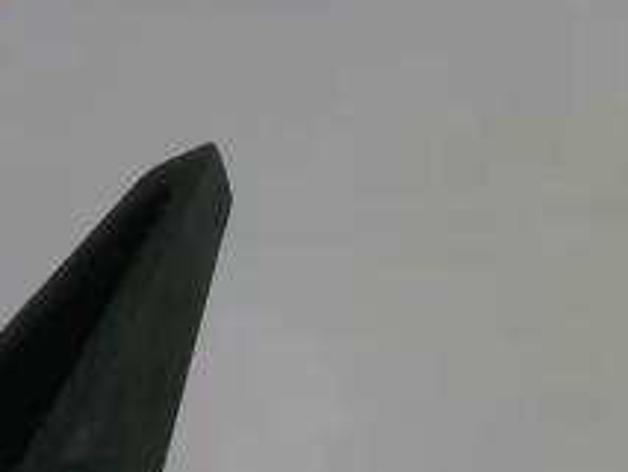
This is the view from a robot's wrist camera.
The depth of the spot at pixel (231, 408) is 28.1 cm.
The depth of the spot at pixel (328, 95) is 38.0 cm.
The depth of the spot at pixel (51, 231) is 34.9 cm.
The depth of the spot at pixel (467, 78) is 37.6 cm.
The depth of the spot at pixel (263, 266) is 31.8 cm.
